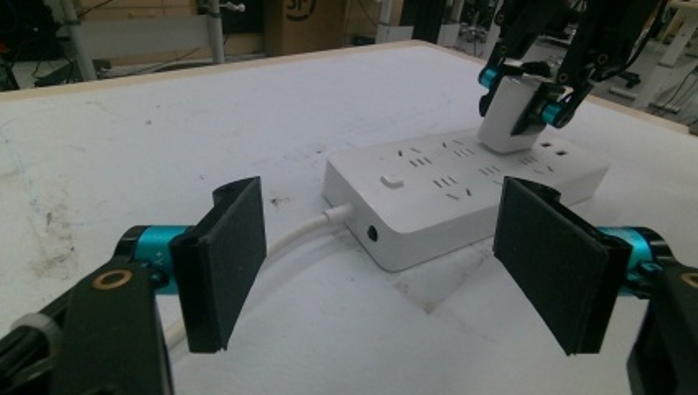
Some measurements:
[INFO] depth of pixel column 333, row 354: 6 inches
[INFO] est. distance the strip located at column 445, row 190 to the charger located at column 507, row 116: 3 inches
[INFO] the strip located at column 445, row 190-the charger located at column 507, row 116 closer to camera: the strip
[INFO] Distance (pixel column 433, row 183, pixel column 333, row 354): 5 inches
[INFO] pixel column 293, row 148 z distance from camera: 12 inches
